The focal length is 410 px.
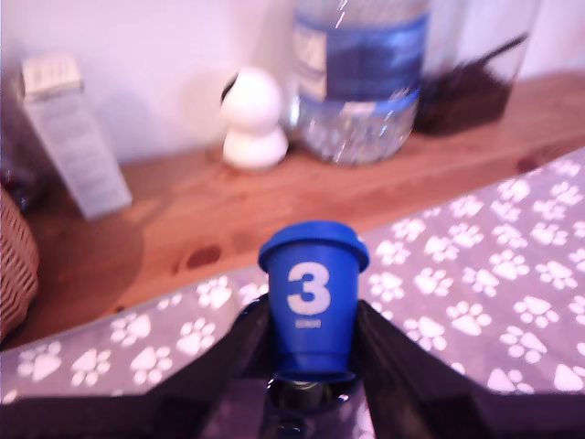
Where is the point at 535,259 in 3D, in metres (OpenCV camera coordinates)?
(0.228, 0.037, 0.391)

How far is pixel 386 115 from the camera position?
0.480m

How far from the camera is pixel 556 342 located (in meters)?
0.328

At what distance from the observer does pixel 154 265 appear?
415mm

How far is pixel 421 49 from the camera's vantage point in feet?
1.478

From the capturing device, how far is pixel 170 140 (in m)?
0.558

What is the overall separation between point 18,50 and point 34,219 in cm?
18.1

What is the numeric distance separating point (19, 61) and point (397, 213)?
43.4 cm

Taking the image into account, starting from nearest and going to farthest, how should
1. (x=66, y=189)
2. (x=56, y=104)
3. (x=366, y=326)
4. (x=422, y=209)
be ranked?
1. (x=366, y=326)
2. (x=56, y=104)
3. (x=422, y=209)
4. (x=66, y=189)

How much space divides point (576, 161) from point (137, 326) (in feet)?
1.669

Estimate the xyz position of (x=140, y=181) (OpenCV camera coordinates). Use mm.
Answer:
(-187, -48, 517)

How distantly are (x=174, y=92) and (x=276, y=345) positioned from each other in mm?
471

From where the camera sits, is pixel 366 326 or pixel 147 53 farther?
pixel 147 53

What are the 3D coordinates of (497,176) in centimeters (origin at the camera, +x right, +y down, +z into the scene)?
(23.9, -5.1, 48.3)

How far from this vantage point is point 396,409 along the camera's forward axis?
0.290ft

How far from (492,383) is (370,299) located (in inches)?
4.32

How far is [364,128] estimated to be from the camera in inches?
19.18

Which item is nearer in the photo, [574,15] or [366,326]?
[366,326]

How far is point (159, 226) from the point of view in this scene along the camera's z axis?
17.95 inches

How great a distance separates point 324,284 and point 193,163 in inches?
18.04

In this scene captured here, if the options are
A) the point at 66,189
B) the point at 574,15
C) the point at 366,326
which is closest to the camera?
the point at 366,326

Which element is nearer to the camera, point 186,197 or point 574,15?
point 186,197

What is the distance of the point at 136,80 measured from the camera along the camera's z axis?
0.496 metres
